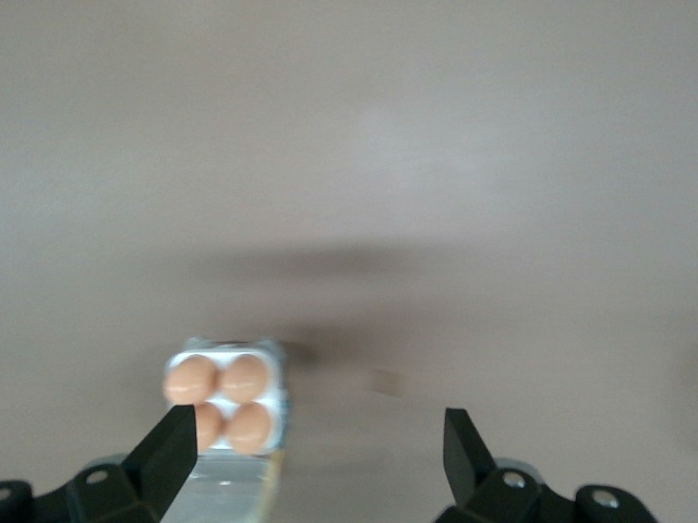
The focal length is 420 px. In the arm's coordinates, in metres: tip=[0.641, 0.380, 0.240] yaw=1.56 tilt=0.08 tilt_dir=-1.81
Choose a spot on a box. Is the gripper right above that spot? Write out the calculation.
Box: at (226, 402)
Where the gripper would land: (357, 301)
Error right in the picture ≈ -0.121 m
Error up in the picture ≈ -0.090 m
Picture right, in the arm's axes = (cos(yaw), sin(yaw)) = (cos(1.56), sin(1.56)) = (0.011, 1.000)
Picture up, in the arm's axes = (-sin(yaw), cos(yaw)) = (-1.000, 0.011)
Move = error right × picture right + error up × picture up = -0.121 × (0.011, 1.000) + (-0.090) × (-1.000, 0.011) = (0.089, -0.122) m
New position = tip + move = (0.641, 0.380) + (0.089, -0.122) = (0.730, 0.258) m
Distance to move = √(0.089² + (-0.122)²) = 0.151 m
Lined up (within 0.02 m)? 0.151 ≥ 0.02, so no
